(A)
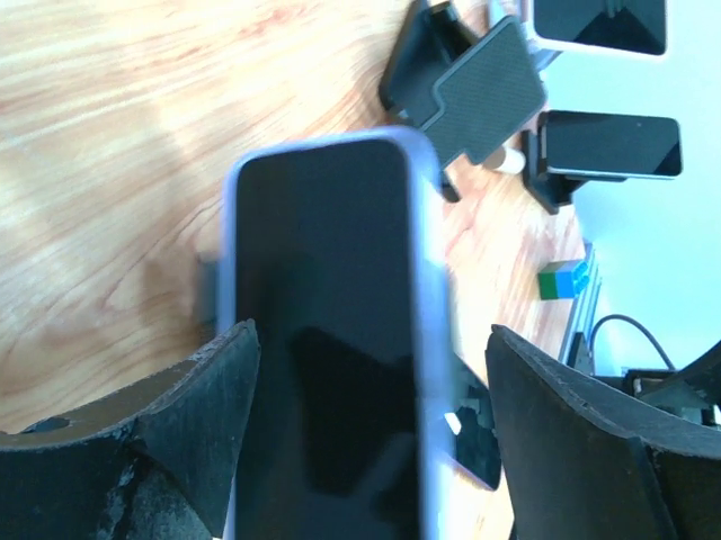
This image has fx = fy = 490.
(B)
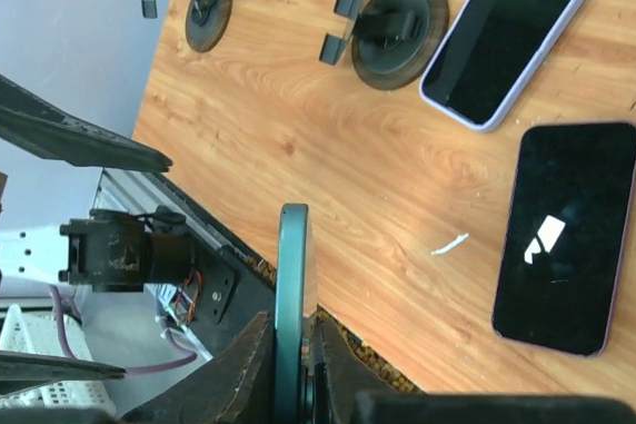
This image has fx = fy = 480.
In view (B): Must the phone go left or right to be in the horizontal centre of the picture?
left
